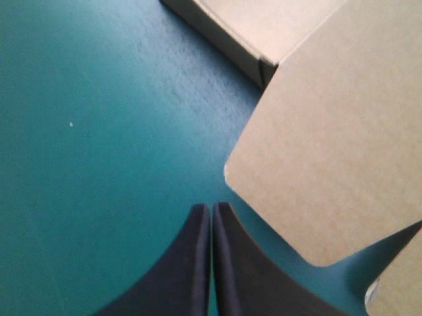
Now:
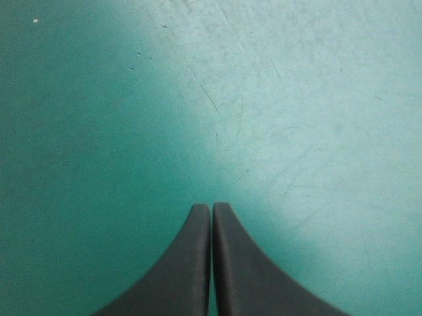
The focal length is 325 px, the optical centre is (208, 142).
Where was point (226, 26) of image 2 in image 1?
[207, 107]
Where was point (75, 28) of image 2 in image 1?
[103, 125]
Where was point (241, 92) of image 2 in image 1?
[227, 151]
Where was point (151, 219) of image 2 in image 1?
hidden
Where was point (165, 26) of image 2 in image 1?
[165, 114]
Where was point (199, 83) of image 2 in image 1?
[197, 150]
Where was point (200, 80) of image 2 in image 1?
[197, 148]
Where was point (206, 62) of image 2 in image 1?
[198, 134]
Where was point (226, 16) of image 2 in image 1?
[206, 100]
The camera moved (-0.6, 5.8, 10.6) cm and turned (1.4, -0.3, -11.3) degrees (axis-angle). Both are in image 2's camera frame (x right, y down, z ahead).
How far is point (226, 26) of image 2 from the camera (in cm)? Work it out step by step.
Match in image 1: (207, 107)
Lens distortion: small
Without the rotation = (207, 107) rotated by (-1.4, 0.3, 11.3) degrees = (215, 116)
Disparity in y = 116 − 26 = 90 px
Pixels from centre = 116 − 142 = -26 px
Depth = (focal length × move down − pixels from centre × move ahead) ÷ disparity = (325 × 5.8 − (-26) × 10.6) ÷ 90 = (1885 − (-275.6)) ÷ 90 = 2160.6 ÷ 90 = 24.0 cm
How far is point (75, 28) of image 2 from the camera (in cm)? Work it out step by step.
Match in image 1: (103, 125)
Lens distortion: small
Without the rotation = (103, 125) rotated by (-1.4, 0.3, 11.3) degrees = (110, 113)
Disparity in y = 113 − 28 = 85 px
Pixels from centre = 113 − 142 = -29 px
Depth = (focal length × move down − pixels from centre × move ahead) ÷ disparity = (325 × 5.8 − (-29) × 10.6) ÷ 85 = (1885 − (-307.4)) ÷ 85 = 2192.4 ÷ 85 = 25.8 cm
